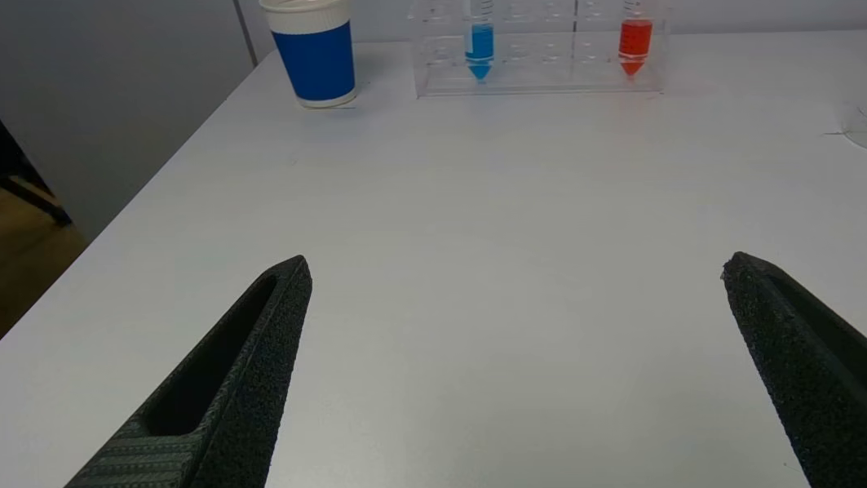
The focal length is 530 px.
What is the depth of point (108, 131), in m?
0.816
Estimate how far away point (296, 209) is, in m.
0.377
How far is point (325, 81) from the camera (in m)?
0.485
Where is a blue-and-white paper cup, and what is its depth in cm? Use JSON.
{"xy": [322, 59], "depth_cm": 47.0}
